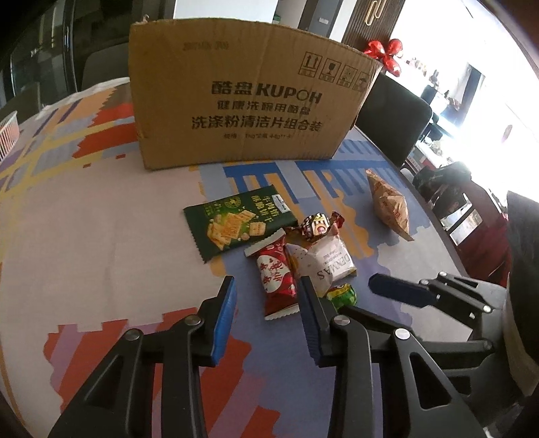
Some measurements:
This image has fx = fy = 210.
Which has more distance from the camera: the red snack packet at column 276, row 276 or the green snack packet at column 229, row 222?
the green snack packet
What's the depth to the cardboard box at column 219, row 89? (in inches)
5.3 inches
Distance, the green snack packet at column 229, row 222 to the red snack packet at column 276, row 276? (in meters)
0.057 meters
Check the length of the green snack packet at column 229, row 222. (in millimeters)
83 millimeters
